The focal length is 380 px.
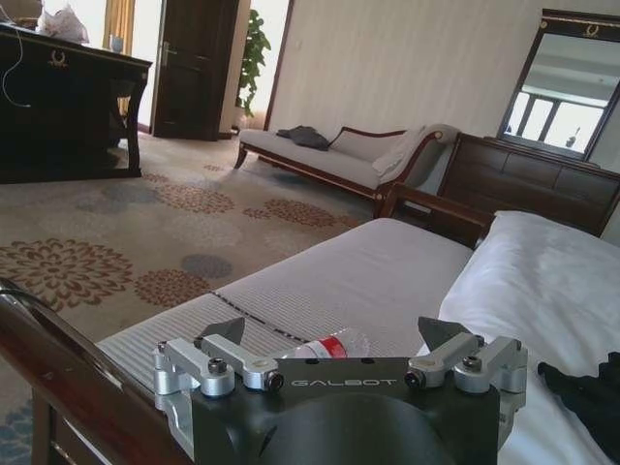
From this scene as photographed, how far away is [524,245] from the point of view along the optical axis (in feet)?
3.660

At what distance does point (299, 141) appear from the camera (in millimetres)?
3534

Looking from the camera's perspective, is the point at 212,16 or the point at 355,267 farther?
the point at 212,16

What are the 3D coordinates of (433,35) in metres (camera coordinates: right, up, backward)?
(1.067, 1.776, -3.330)

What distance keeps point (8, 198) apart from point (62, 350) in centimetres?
205.2

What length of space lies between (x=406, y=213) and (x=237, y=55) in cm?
292.6

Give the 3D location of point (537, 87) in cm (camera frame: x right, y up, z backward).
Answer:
(178.3, 118.7, -299.9)

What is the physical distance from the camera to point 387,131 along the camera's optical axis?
3681 millimetres

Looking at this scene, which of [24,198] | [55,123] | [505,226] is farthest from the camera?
[55,123]

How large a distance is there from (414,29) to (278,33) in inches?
59.20

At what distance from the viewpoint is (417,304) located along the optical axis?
958mm

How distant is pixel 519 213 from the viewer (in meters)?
1.589

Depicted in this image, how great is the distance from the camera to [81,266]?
1.521 metres

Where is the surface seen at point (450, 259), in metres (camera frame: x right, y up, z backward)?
(0.498, -0.078, -1.367)

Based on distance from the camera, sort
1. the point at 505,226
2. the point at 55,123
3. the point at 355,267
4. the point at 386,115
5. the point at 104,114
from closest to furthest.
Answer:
the point at 355,267 < the point at 505,226 < the point at 55,123 < the point at 104,114 < the point at 386,115

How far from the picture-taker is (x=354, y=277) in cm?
102.3

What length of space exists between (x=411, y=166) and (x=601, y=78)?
1519 mm

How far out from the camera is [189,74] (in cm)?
416.7

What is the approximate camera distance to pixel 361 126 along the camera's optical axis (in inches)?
149.02

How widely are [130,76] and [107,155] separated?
674mm

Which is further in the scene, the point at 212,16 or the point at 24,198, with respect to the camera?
the point at 212,16

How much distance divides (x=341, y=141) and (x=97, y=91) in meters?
2.178
